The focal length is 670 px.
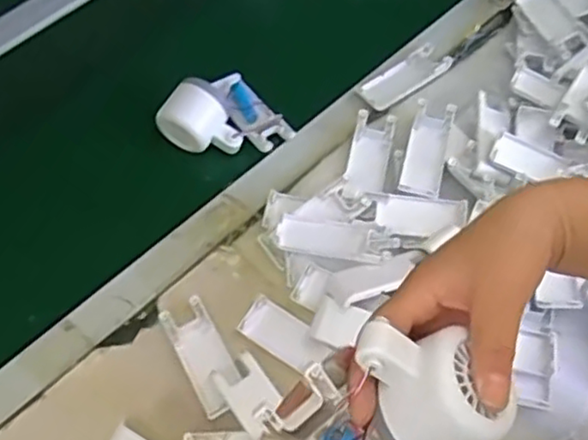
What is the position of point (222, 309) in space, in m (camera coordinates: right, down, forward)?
(-0.065, 0.081, 0.617)

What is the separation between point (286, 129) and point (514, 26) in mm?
277

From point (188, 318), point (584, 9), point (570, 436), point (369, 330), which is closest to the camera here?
point (369, 330)

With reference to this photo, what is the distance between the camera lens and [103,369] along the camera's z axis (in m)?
0.597

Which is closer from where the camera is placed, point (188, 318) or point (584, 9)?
point (188, 318)

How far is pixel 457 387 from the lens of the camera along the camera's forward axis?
311mm

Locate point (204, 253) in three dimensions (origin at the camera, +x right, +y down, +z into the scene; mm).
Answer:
(-84, 32, 641)

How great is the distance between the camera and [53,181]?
1.224 metres

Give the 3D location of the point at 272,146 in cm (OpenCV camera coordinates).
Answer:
(-2.2, -7.4, 67.9)

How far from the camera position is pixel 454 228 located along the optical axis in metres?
0.608

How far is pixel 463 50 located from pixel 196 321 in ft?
1.361

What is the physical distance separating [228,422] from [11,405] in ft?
0.612

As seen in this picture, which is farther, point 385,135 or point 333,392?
point 385,135

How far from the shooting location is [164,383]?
23.08 inches

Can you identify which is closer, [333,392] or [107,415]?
[333,392]

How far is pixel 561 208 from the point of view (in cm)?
34.7

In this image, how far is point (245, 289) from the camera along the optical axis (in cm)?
62.3

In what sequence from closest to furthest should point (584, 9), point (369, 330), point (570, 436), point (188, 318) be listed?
point (369, 330)
point (570, 436)
point (188, 318)
point (584, 9)

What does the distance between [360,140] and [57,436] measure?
0.384 metres

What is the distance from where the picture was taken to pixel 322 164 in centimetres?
66.7

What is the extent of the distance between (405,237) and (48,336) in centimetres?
33.3

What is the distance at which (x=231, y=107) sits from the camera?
69.3cm

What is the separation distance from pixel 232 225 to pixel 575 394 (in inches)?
13.30
